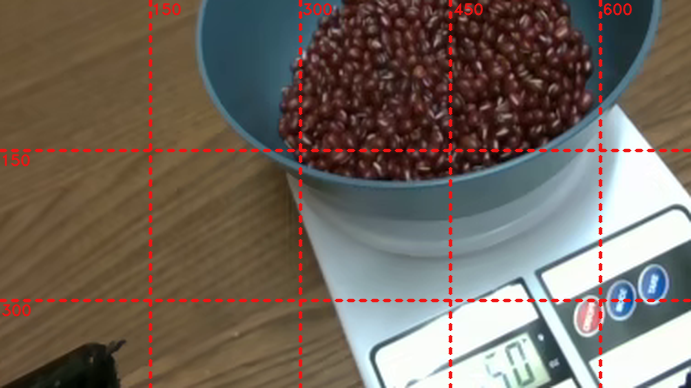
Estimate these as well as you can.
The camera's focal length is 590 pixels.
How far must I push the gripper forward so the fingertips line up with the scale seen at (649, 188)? Estimated 14.9 cm.
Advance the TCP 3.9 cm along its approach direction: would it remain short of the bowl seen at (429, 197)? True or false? True
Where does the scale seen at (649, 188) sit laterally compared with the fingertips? For the scale seen at (649, 188): 10.0 cm to the right.
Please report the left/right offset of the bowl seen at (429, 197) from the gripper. 0.6 cm to the right or so.
